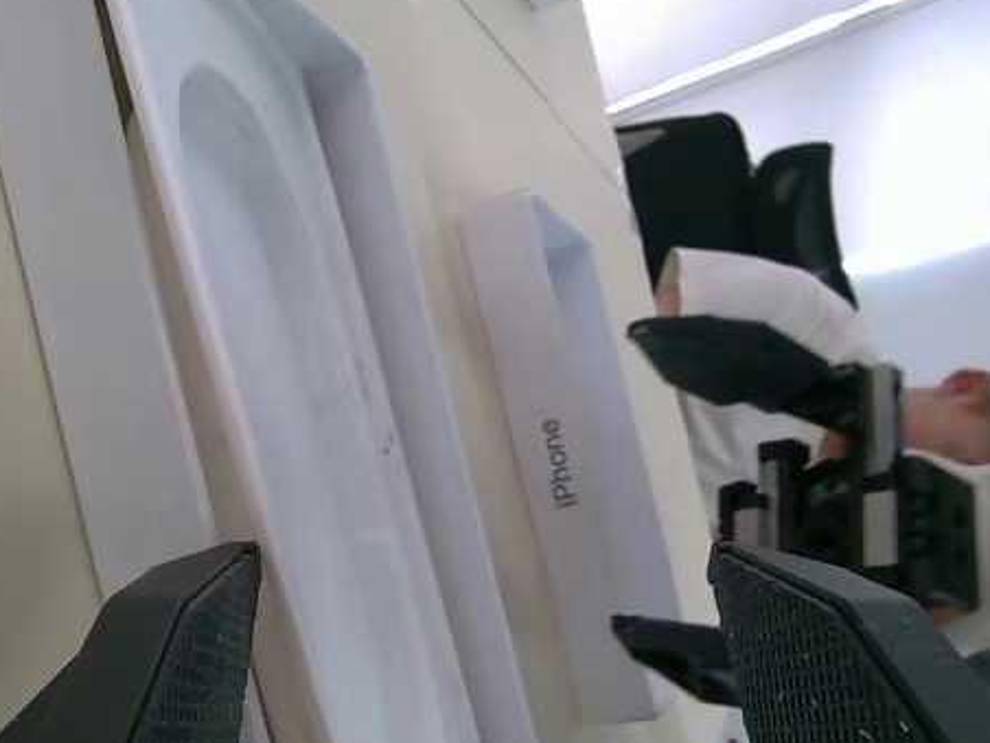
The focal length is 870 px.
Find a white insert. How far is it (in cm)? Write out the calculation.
Position in the image: (555, 338)
Edges: (521, 194), (645, 717)
Apparent size = √((645 − 521)² + (717 − 194)²) = 537 px
Physical size ≈ 20.3 cm
Depth = focal length × physical size / apparent size = 870 × 20.3 / 537 = 32.9 cm
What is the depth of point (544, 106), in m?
0.510
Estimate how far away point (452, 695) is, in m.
0.203
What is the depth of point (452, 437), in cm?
21.3
